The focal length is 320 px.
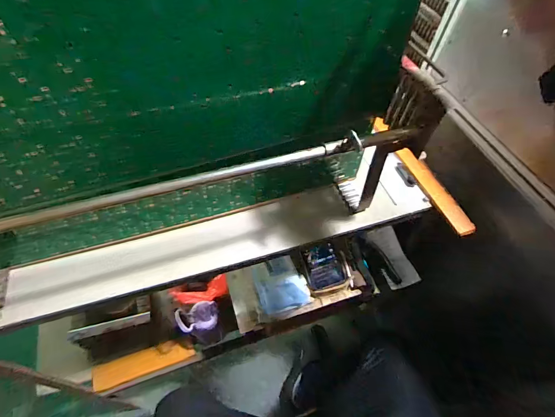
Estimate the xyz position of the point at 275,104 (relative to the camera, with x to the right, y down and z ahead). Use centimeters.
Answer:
(-0.2, -12.1, 37.2)

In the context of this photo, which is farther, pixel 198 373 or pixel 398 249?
pixel 198 373

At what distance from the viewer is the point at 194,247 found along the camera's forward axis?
506 millimetres

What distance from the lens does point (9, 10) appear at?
0.231m

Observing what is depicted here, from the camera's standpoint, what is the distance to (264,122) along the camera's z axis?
1.276ft

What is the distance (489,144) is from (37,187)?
25.19 inches

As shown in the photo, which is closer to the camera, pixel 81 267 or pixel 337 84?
pixel 337 84

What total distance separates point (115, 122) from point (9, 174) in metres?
0.121

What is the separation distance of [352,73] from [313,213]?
0.768 ft

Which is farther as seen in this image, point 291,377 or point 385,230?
point 291,377

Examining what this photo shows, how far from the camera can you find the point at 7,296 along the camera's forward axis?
1.405ft

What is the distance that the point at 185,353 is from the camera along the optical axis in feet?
2.687

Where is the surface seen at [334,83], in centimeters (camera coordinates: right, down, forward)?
(6.8, -14.9, 38.1)

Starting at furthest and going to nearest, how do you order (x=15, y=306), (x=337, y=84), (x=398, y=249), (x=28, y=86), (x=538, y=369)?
(x=398, y=249)
(x=538, y=369)
(x=15, y=306)
(x=337, y=84)
(x=28, y=86)

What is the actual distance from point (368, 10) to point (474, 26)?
0.291 m

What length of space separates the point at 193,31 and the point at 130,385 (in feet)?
2.641

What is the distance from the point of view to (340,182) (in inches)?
22.60

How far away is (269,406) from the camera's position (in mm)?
1016

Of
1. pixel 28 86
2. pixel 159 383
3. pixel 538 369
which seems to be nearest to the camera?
pixel 28 86

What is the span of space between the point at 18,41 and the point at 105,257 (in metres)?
0.320

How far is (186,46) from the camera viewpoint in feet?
0.948

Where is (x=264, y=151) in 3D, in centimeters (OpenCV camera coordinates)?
(-1.7, -7.4, 41.9)

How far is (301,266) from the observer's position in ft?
2.287
